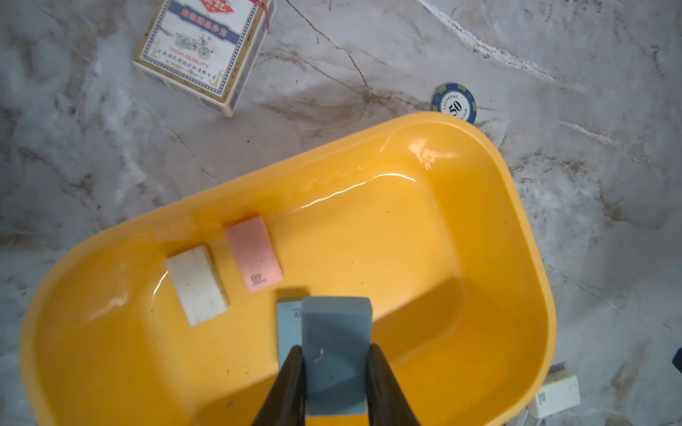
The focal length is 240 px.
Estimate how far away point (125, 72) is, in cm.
16.0
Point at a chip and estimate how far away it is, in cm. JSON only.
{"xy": [455, 103], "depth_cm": 19.6}
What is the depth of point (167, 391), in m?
0.16
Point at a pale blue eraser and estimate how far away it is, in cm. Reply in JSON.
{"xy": [288, 324], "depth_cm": 15.8}
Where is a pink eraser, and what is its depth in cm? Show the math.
Pixel: (255, 255)
Edge pixels: (241, 222), (266, 287)
Span in the image = sqrt((266 - 241)^2 + (287 - 222)^2) = 70 px
True span ≈ 4.3 cm
Depth = focal length * true span / span in the image = 240 * 4.3 / 70 = 14.7 cm
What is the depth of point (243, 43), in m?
0.15
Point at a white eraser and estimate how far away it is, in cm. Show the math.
Pixel: (198, 286)
Edge pixels: (183, 252), (210, 318)
Span in the image = sqrt((210 - 183)^2 + (318 - 252)^2) = 71 px
True span ≈ 4.4 cm
Depth = focal length * true span / span in the image = 240 * 4.4 / 71 = 14.9 cm
